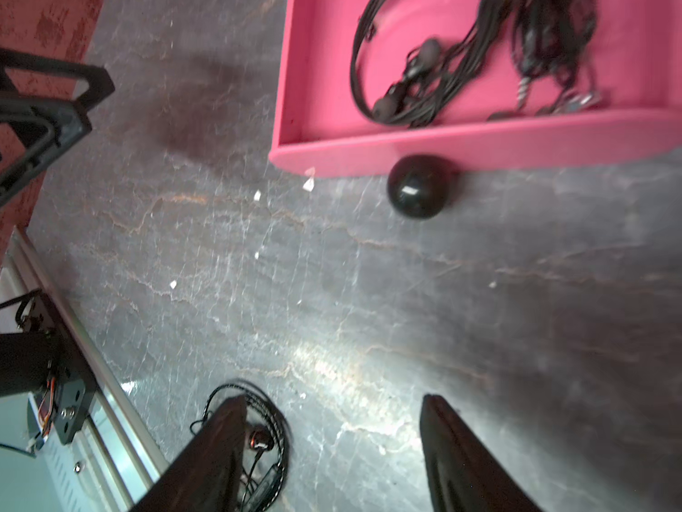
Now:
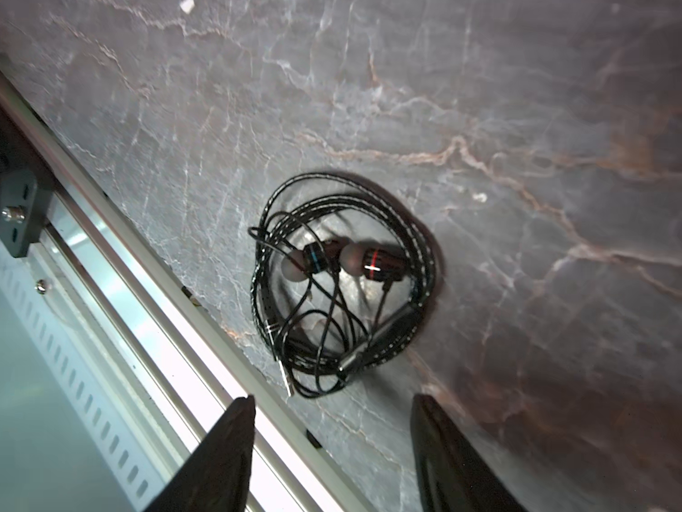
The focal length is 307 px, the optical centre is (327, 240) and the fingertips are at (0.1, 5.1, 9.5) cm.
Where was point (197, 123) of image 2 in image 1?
[176, 349]
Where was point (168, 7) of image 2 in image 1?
[164, 284]
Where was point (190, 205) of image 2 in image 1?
[171, 402]
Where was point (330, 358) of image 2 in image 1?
[241, 509]
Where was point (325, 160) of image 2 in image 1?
[236, 373]
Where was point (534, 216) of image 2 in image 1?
[325, 406]
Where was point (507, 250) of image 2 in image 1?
[317, 427]
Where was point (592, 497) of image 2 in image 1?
out of view
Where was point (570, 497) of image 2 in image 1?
out of view
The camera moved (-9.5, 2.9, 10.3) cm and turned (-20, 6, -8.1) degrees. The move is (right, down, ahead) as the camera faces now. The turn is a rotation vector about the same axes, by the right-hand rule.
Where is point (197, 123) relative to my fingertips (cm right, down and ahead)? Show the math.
Match in image 1: (176, 349)
Lens distortion: small, but non-square pixels can throw off triangulation
Estimated depth ≈ 15.3 cm
Right of the camera ≈ -6.5 cm
Down from the camera ≈ -5.5 cm
From the fingertips = (right, down, depth) - fingertips = (-6.5, -5.5, 15.3) - (0.1, 5.1, 9.5) = (-6.6, -10.6, 5.8) cm
Would closing now pinch that exact spot? no
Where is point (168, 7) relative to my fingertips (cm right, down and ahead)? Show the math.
Match in image 1: (164, 284)
Lens distortion: small, but non-square pixels can throw off triangulation
Estimated depth ≈ 15.5 cm
Right of the camera ≈ -8.1 cm
Down from the camera ≈ -11.0 cm
From the fingertips = (right, down, depth) - fingertips = (-8.1, -11.0, 15.5) - (0.1, 5.1, 9.5) = (-8.2, -16.1, 6.0) cm
Would closing now pinch that exact spot? no
